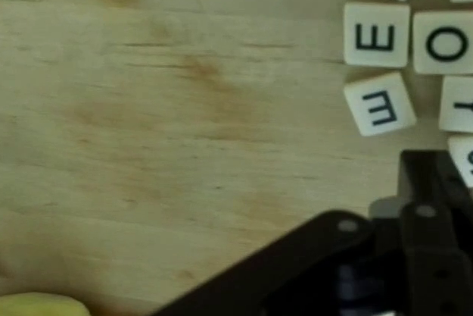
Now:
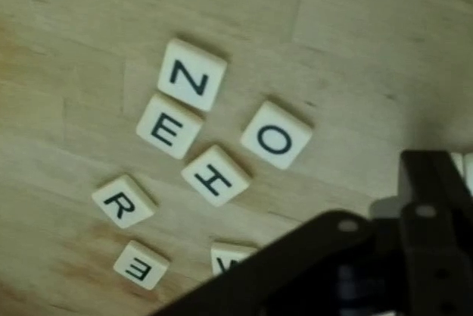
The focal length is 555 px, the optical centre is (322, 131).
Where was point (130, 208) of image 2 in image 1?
out of view
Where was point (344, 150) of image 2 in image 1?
out of view
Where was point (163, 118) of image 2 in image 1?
hidden
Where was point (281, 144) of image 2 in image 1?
out of view
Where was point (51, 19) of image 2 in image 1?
[319, 190]
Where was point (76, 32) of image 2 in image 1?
[343, 197]
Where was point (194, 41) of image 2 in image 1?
hidden
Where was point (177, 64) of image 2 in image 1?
hidden
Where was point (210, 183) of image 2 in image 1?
out of view
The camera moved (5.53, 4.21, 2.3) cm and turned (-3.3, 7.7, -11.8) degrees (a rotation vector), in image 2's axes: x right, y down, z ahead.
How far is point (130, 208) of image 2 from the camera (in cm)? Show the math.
In image 1: out of view, so can't triangulate
Depth by eye ≈ 20.9 cm
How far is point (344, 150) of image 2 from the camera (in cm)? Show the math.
In image 1: out of view, so can't triangulate
Depth by eye ≈ 18.1 cm
